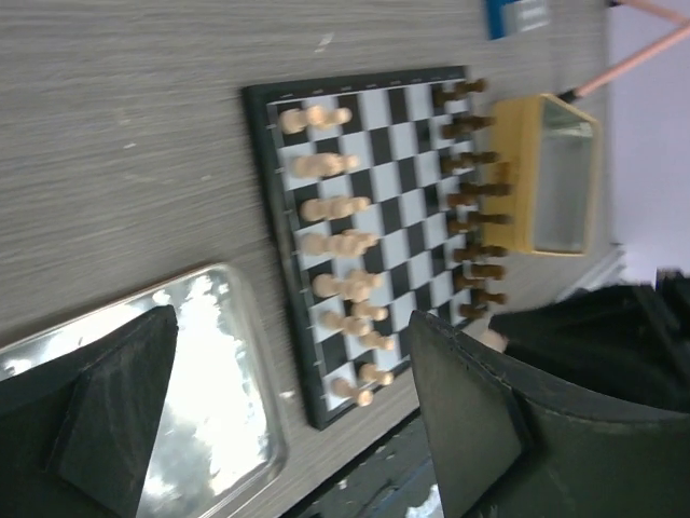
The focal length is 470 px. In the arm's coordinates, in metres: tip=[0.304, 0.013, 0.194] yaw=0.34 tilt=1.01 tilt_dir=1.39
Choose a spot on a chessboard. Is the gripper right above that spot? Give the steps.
Chessboard: pixel (370, 161)
Where the gripper would land: (112, 279)
Gap right in the image ≈ 0.214 m
Gap up in the image ≈ 0.093 m
Image right, in the arm's axes = (cos(yaw), sin(yaw)) = (cos(0.34), sin(0.34)) = (0.943, 0.333)
Image up, in the arm's axes = (-sin(yaw), cos(yaw)) = (-0.333, 0.943)
Move = gap right × image right + gap up × image up = 0.214 × (0.943, 0.333) + 0.093 × (-0.333, 0.943) = (0.171, 0.159) m
New position = tip + move = (0.304, 0.013) + (0.171, 0.159) = (0.475, 0.172) m
Distance to move = √(0.171² + 0.159²) = 0.233 m
Lined up (within 0.02 m)? 0.233 ≥ 0.02, so no
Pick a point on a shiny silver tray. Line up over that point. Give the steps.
Shiny silver tray: pixel (217, 461)
Where the gripper would land: (112, 279)
Gap right in the image ≈ 0.075 m
Gap up in the image ≈ -0.140 m
Image right, in the arm's axes = (cos(yaw), sin(yaw)) = (cos(0.34), sin(0.34)) = (0.943, 0.333)
Image up, in the arm's axes = (-sin(yaw), cos(yaw)) = (-0.333, 0.943)
Move = gap right × image right + gap up × image up = 0.075 × (0.943, 0.333) + (-0.140) × (-0.333, 0.943) = (0.117, -0.107) m
New position = tip + move = (0.304, 0.013) + (0.117, -0.107) = (0.421, -0.094) m
Distance to move = √(0.117² + (-0.107)²) = 0.159 m
Already lined up (within 0.02 m)? 0.159 ≥ 0.02, so no
